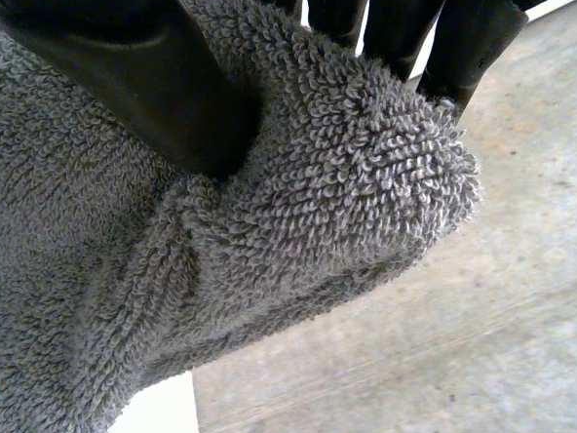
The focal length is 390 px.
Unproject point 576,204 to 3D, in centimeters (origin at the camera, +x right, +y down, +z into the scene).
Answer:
(50.0, -2.1, 66.6)

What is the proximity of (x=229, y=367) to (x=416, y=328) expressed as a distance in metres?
0.350

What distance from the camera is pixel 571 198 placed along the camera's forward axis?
67.4cm

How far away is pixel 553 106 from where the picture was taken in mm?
771

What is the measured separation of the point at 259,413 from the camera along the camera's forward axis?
671 mm

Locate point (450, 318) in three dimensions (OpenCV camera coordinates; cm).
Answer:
(27.0, 16.9, 64.5)

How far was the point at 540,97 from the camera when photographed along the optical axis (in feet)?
2.599

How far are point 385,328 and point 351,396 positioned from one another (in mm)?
126

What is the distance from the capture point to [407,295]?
27.00 inches

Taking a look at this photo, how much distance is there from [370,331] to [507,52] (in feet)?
2.341

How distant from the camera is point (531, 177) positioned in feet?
2.351

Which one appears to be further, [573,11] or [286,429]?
[573,11]

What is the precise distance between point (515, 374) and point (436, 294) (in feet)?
0.527

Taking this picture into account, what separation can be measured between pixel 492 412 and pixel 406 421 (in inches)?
4.86

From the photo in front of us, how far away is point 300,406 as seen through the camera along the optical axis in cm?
65.5

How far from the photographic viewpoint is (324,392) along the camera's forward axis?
0.653 metres

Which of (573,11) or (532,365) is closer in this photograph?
(532,365)

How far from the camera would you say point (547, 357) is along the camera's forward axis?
0.576 metres

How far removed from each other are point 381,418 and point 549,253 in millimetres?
388

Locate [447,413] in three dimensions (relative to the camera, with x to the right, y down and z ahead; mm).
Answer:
(239, 296, 583)

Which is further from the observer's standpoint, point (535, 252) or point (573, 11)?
point (573, 11)
